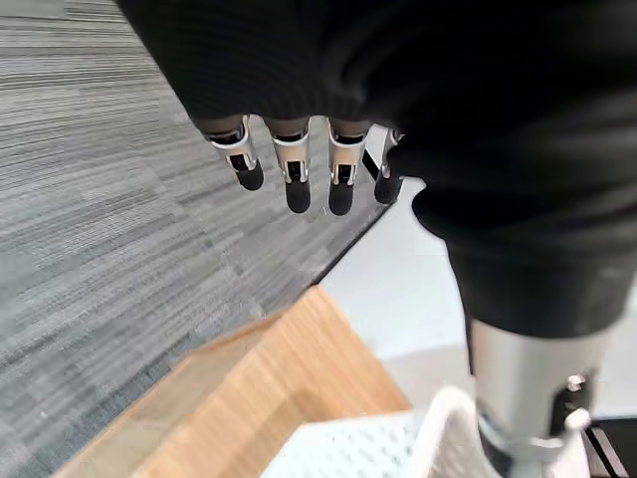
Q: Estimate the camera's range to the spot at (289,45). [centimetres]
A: 6.3
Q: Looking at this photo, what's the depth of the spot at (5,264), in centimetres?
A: 46.9
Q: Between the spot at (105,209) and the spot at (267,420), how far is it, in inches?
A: 21.7
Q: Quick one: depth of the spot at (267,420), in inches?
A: 10.0
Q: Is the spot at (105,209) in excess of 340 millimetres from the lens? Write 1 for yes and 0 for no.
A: 1
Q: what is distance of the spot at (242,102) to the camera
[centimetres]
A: 8.1
